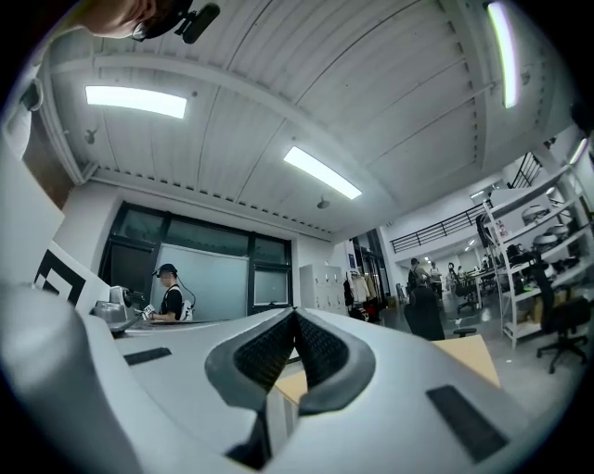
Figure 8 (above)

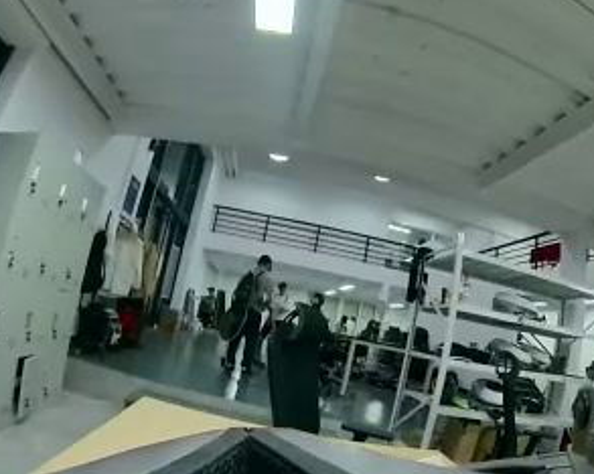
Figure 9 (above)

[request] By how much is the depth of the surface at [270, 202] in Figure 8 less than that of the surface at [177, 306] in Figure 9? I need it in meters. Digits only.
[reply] 1.93
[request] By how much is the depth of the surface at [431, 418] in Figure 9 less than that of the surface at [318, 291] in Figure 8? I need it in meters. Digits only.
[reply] 0.50
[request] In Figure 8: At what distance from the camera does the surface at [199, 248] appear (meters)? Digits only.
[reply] 2.24
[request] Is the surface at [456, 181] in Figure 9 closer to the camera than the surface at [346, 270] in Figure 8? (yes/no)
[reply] yes
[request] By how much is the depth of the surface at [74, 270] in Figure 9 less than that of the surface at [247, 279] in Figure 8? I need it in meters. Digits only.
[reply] 0.59
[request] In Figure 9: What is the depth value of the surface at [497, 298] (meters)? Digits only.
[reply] 2.57
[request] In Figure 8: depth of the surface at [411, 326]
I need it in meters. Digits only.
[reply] 0.95
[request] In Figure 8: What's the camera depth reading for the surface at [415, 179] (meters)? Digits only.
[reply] 1.85
